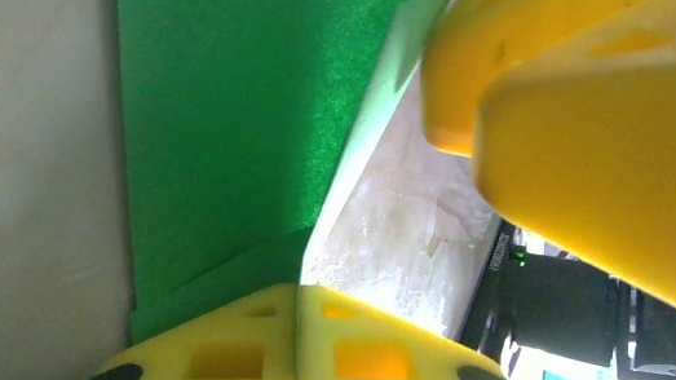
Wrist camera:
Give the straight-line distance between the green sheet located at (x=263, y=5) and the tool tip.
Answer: roughly 0.055 m
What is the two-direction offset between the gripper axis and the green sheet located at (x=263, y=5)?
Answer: left: 0.006 m / up: 0.052 m
